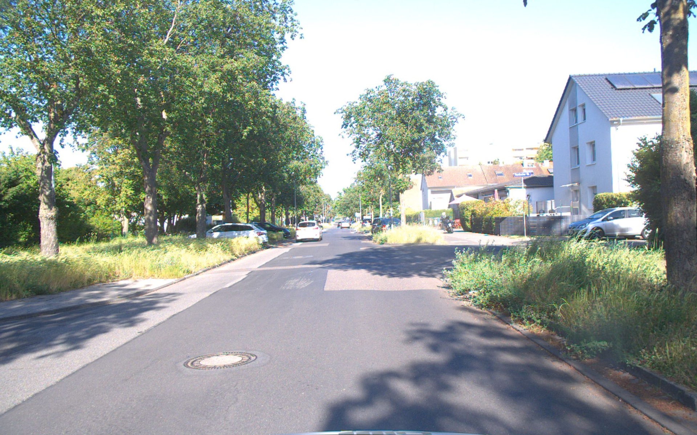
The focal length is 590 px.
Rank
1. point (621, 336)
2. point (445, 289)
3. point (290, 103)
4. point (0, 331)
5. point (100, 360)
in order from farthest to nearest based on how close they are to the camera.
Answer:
point (290, 103), point (445, 289), point (0, 331), point (100, 360), point (621, 336)

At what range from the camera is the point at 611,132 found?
35411mm

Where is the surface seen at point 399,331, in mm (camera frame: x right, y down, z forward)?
(614, 1522, 7937)

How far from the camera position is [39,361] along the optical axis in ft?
22.5

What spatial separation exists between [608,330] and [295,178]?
197ft

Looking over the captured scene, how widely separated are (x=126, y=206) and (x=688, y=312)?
43.1m

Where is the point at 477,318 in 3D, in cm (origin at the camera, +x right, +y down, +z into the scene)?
(186, 150, 884)

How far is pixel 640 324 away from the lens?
19.5 ft

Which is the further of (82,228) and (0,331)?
(82,228)

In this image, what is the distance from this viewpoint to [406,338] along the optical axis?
752 centimetres

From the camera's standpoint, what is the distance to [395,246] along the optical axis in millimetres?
28726

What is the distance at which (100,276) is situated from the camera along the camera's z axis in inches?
630

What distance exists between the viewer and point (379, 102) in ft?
109

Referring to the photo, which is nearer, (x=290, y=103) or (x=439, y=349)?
(x=439, y=349)

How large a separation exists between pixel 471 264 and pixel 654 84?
32186 mm

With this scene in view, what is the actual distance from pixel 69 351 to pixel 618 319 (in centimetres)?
652

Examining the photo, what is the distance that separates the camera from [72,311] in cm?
1137

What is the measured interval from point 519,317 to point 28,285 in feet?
34.6

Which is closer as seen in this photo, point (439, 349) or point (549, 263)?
point (439, 349)

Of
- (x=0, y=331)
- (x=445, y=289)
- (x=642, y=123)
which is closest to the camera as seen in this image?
(x=0, y=331)

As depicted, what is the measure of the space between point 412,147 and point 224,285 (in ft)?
70.7

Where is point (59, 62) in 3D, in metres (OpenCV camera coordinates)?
(-6.95, -3.42, 13.82)

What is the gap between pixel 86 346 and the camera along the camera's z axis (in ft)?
25.0
